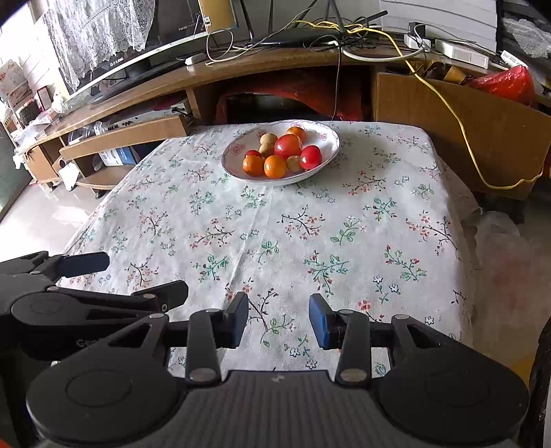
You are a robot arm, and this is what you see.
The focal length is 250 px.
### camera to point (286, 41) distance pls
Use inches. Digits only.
18

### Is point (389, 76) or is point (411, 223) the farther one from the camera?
point (389, 76)

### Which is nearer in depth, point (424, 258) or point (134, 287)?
point (424, 258)

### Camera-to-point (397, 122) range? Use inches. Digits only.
17

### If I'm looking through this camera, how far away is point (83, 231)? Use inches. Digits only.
14

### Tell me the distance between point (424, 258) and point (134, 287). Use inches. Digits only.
14

